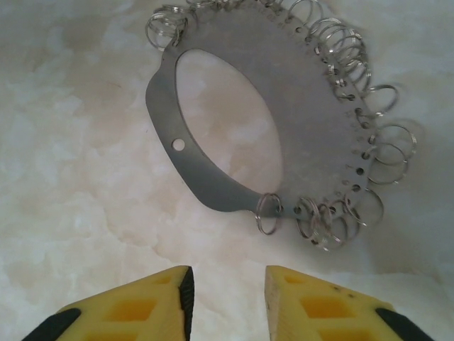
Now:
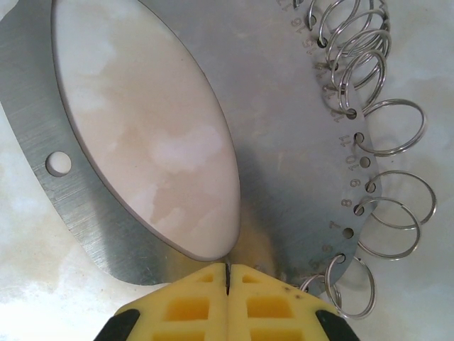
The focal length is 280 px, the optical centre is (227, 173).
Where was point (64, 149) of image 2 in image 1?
[181, 137]
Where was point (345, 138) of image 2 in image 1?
[349, 112]
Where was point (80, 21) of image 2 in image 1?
[188, 72]
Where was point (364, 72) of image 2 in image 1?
[358, 74]
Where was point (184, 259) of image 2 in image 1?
[250, 195]
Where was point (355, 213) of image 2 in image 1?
[363, 158]
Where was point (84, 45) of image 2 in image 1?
[190, 84]
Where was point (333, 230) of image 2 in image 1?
[348, 170]
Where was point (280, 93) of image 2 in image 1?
[302, 92]
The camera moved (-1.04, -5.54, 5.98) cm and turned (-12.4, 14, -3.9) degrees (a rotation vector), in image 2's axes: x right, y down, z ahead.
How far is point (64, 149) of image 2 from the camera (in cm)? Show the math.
Match in image 1: (181, 137)
Lens distortion: small
With the camera's turn undone = (181, 137) rotated by (12.4, -14, 3.9) degrees = (106, 61)
Shift in y = 61 - 149 = -88 px
Pixels from centre = 61 - 173 = -112 px
Depth = (focal length * move down - pixels from centre * move ahead) / shift = (280 * (-5.54) - (-112) * 5.98) / (-88) = (-1551.2 - (-669.76)) / (-88) = -881.44 / (-88) = 10.0 cm
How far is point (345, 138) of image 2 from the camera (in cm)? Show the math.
Match in image 1: (349, 112)
Lens distortion: small
With the camera's turn undone = (349, 112) rotated by (12.4, -14, 3.9) degrees = (285, 58)
Shift in y = 58 - 138 = -80 px
Pixels from centre = 58 - 173 = -115 px
Depth = (focal length * move down - pixels from centre * move ahead) / shift = (280 * (-5.54) - (-115) * 5.98) / (-80) = (-1551.2 - (-687.7)) / (-80) = -863.5 / (-80) = 10.8 cm
